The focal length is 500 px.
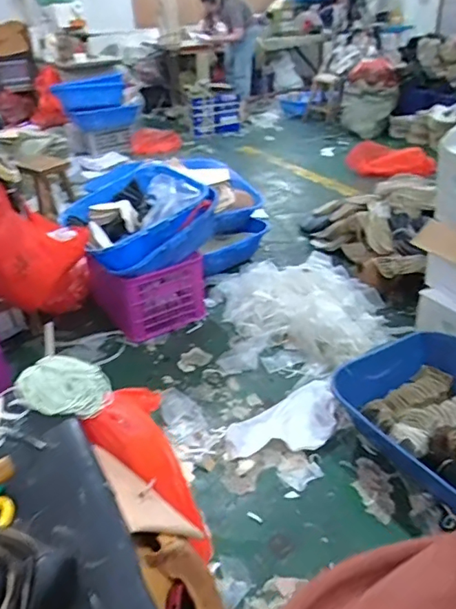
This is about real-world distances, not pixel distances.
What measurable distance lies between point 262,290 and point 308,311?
1.085 feet

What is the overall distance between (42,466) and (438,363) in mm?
1536

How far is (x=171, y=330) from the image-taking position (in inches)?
85.11

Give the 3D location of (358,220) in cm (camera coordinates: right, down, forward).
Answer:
(65.7, -42.3, 254.1)

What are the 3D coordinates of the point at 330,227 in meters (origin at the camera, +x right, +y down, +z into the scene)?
(0.551, -0.412, 2.719)

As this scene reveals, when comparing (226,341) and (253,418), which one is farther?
(226,341)

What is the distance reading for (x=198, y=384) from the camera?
1.83 m

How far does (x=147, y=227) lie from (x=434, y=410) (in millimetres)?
1187

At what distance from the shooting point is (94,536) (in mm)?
487

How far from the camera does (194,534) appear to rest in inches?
27.61

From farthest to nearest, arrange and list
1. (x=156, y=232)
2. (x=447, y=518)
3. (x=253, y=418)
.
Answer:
(x=156, y=232) > (x=253, y=418) > (x=447, y=518)

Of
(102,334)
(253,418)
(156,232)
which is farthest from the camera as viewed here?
(102,334)

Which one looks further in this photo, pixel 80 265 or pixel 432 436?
pixel 80 265

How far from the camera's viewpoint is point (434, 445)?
1446 mm

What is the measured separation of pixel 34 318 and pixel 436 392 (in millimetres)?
1627

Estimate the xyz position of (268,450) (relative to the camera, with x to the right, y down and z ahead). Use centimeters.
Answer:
(12.5, 44.6, 153.9)

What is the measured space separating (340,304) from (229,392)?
56.4 cm

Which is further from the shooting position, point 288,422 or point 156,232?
point 156,232

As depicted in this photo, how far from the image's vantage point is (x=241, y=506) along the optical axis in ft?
4.49

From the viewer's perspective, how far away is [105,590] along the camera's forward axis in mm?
436

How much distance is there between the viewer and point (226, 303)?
7.595ft

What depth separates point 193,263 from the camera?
216.0 centimetres

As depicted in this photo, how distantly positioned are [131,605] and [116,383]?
56.47 inches
